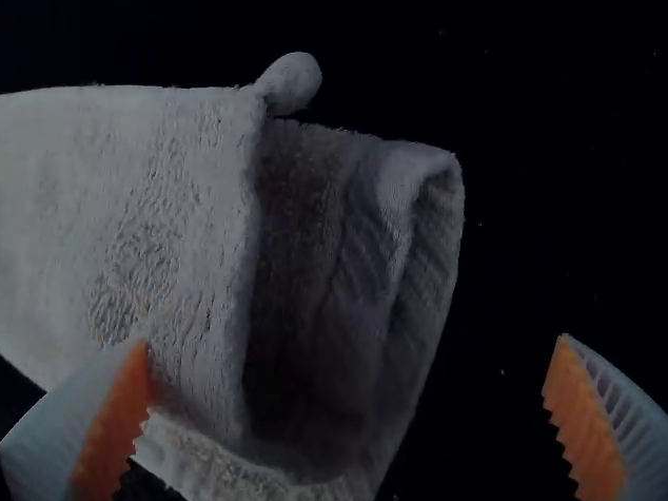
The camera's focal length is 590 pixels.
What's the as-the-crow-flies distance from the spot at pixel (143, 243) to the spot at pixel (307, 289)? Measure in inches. Approximately 1.7 inches.
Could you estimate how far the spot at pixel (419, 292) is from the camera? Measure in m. Maybe 0.122 meters.
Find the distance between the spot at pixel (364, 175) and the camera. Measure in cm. I'd say 12.0 centimeters.
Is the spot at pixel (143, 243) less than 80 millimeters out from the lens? No.
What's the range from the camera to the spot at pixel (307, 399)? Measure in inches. Close to 5.0 inches.
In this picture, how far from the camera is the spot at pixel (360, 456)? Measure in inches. 5.0 inches.
